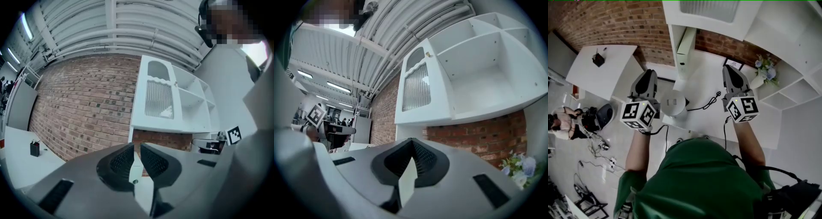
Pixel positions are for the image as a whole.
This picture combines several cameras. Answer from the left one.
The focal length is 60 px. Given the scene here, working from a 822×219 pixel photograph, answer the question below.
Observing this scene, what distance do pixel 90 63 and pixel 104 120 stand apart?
1.158m

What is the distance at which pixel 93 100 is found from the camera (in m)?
0.681

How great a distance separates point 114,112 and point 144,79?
44.9 centimetres

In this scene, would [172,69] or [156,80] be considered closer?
[156,80]

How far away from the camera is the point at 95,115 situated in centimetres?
63.2

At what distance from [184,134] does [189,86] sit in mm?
663

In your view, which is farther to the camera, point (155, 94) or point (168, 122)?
point (155, 94)

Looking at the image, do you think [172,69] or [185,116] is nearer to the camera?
[172,69]

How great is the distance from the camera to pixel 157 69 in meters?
0.493

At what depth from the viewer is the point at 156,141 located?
0.624 m

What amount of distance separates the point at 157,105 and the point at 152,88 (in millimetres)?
128

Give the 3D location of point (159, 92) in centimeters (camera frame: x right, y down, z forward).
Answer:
(15.2, -11.7, 41.0)

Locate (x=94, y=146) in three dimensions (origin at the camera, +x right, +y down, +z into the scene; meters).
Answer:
(-0.429, 0.371, 0.530)

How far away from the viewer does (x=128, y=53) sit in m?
1.072

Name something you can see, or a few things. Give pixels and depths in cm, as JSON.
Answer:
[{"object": "brick wall", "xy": [85, 107], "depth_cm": 64.2}]

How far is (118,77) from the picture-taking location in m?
0.828

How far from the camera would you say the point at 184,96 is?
0.551 metres

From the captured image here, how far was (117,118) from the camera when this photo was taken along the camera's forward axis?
2.148ft
